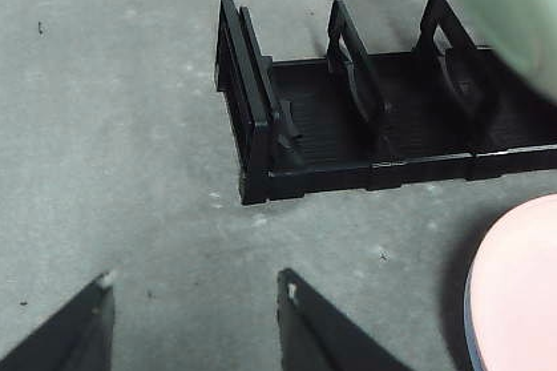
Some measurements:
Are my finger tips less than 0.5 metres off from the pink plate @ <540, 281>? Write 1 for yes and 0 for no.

1

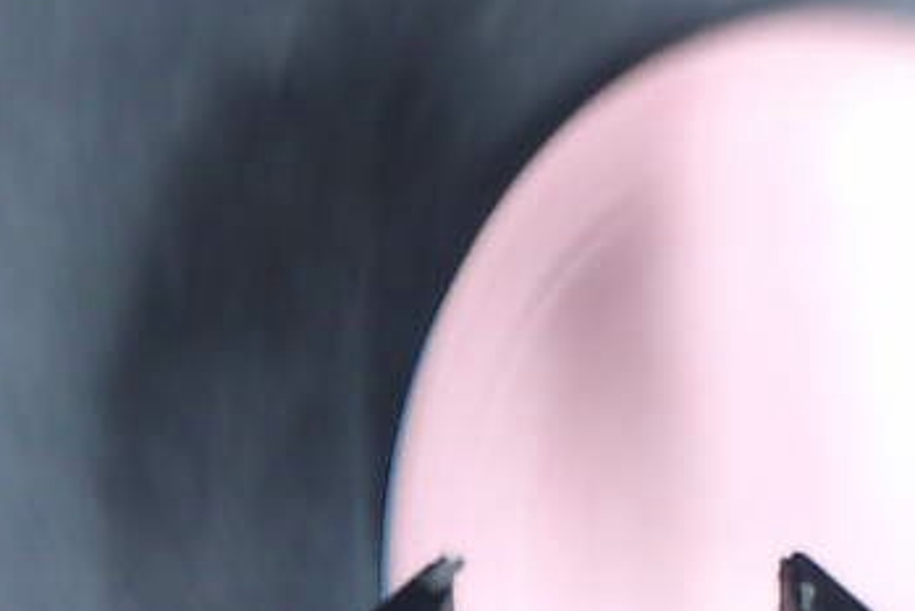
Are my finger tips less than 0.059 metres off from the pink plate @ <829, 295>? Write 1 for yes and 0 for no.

0

